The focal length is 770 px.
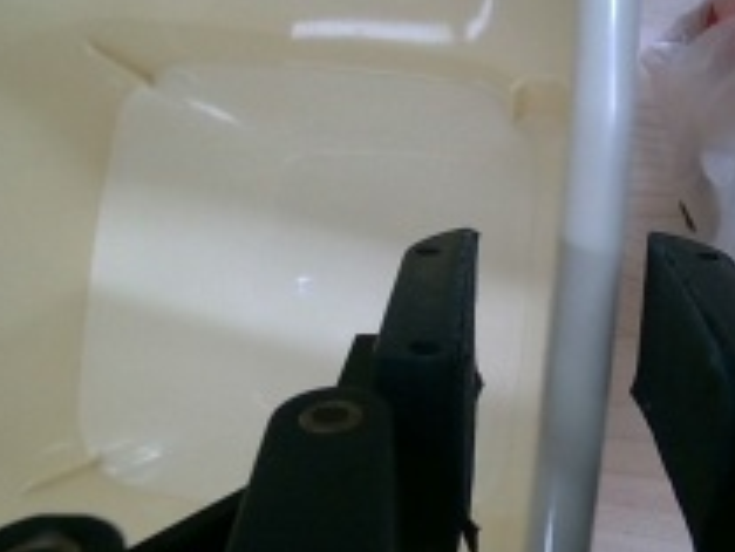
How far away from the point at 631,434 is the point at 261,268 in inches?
5.14

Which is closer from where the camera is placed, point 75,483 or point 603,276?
point 603,276

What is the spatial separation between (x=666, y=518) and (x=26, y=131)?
0.22 meters

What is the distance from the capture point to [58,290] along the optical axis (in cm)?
25.3

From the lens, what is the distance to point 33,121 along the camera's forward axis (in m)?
0.23

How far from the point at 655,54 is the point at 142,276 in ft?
0.60

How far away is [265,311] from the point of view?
258mm

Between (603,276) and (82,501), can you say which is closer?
(603,276)

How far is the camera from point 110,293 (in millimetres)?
267

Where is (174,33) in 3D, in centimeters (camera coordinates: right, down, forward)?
(-5.6, -7.2, 23.5)

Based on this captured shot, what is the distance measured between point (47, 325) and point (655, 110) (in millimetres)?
201

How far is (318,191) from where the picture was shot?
25.6cm

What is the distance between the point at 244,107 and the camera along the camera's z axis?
0.26m

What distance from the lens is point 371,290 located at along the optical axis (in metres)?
0.25

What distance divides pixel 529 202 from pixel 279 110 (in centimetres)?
8.8

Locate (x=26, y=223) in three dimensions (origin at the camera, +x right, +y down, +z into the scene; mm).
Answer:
(-96, -16, 237)

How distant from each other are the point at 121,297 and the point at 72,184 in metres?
0.04

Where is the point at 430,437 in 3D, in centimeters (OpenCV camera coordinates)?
(0.6, 1.5, 7.4)

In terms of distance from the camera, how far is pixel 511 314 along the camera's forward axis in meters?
0.24

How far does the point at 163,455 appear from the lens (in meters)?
0.26
